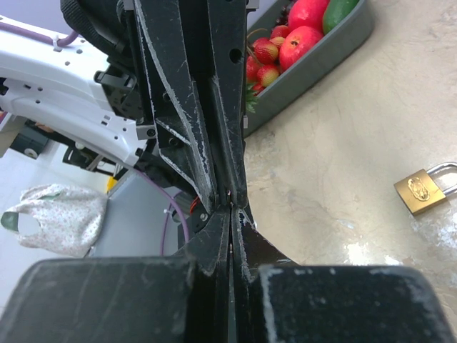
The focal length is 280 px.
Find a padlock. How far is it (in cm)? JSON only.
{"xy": [418, 189], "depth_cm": 26.5}
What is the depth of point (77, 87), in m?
0.305
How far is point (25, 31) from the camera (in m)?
0.295
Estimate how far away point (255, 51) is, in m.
0.467
